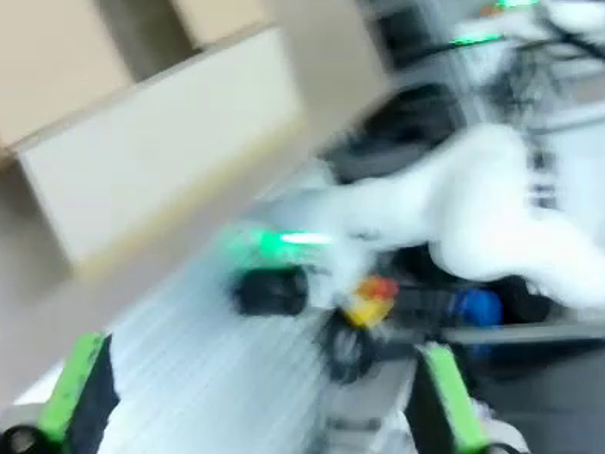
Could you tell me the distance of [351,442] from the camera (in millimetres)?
964

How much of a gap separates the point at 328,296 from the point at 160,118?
561 millimetres

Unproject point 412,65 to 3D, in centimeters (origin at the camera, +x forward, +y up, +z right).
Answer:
(177.4, 53.1, 37.4)

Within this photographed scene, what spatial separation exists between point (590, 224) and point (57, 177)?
181.7cm

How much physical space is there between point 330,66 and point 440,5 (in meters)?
0.988

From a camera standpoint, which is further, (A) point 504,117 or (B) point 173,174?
(A) point 504,117

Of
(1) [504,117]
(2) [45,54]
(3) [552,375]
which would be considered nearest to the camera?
(2) [45,54]

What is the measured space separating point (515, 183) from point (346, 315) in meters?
0.411

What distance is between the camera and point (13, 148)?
372 mm

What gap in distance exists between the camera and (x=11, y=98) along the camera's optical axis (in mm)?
370

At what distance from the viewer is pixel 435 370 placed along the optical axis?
0.126 m

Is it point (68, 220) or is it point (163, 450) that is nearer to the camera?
point (68, 220)

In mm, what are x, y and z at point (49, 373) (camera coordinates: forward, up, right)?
(472, -140, -234)

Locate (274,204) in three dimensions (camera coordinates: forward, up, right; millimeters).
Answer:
(939, 37, -46)

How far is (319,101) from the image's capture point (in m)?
0.835

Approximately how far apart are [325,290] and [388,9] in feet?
3.885

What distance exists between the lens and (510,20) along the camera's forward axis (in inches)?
65.48

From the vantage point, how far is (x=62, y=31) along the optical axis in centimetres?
40.5

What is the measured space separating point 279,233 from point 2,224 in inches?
20.70

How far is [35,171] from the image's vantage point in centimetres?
38.4

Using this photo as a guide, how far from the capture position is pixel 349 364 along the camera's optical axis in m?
1.049

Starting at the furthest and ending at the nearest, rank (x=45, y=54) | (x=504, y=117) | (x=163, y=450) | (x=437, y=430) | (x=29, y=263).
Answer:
(x=504, y=117) → (x=163, y=450) → (x=29, y=263) → (x=45, y=54) → (x=437, y=430)

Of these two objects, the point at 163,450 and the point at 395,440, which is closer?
the point at 163,450
